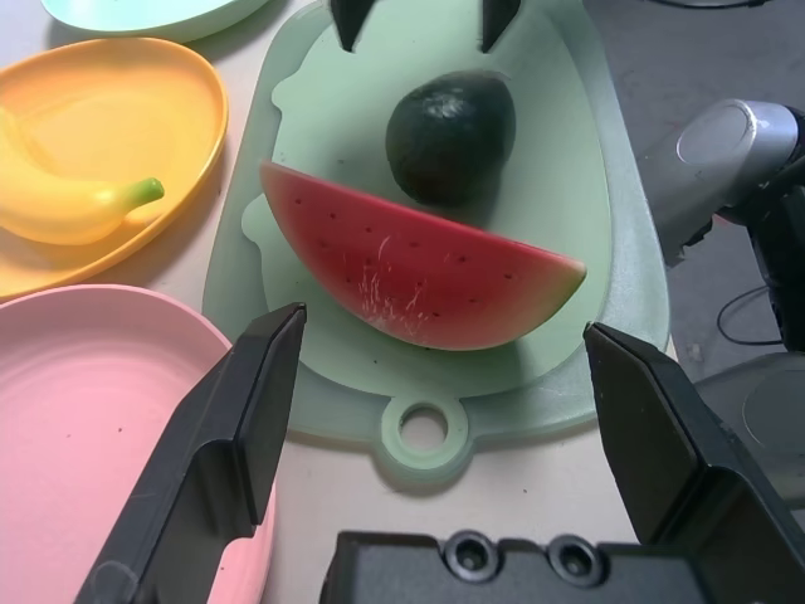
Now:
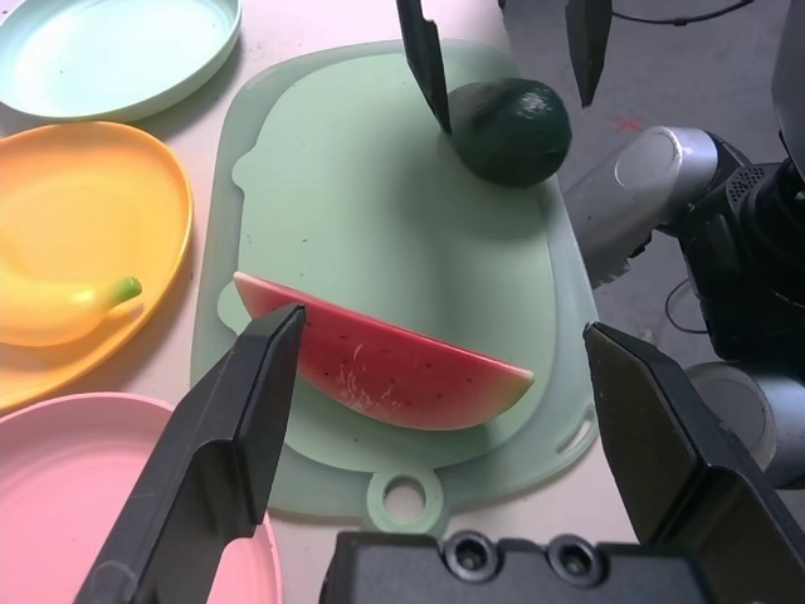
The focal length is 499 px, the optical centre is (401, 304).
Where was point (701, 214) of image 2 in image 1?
[776, 190]
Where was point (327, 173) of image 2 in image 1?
[371, 98]
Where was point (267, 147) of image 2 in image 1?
[310, 72]
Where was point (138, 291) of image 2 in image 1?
[160, 194]
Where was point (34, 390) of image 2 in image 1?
[40, 284]
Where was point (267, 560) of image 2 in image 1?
hidden
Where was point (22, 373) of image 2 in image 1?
[37, 270]
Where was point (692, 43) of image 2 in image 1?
[767, 46]
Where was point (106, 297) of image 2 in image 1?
[126, 197]
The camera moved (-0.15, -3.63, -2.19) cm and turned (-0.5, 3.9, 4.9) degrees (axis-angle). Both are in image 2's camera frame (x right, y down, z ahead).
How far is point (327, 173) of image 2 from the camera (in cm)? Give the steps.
In image 1: (371, 98)
Lens distortion: small
Corrected for the turn = (371, 98) rotated by (0.5, -3.9, -4.9) degrees = (319, 96)
Parallax in y = 96 - 173 = -77 px
Pixels from centre = 96 - 304 = -208 px
Depth = (focal length * move down - pixels from centre * move ahead) / parallax = (499 * (-3.63) - (-208) * (-2.19)) / (-77) = (-1811.37 - 455.52) / (-77) = -2266.89 / (-77) = 29.4 cm
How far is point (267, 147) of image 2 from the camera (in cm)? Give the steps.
In image 1: (310, 72)
Lens distortion: small
Corrected for the turn = (310, 72) rotated by (0.5, -3.9, -4.9) degrees = (254, 73)
Parallax in y = 73 - 147 = -74 px
Pixels from centre = 73 - 304 = -231 px
Depth = (focal length * move down - pixels from centre * move ahead) / parallax = (499 * (-3.63) - (-231) * (-2.19)) / (-74) = (-1811.37 - 505.89) / (-74) = -2317.26 / (-74) = 31.3 cm
